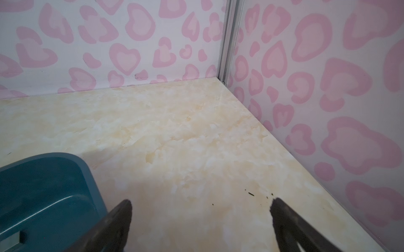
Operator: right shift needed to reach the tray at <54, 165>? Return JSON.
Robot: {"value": false}
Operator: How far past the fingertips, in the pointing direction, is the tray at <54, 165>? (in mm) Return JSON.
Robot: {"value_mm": 59}
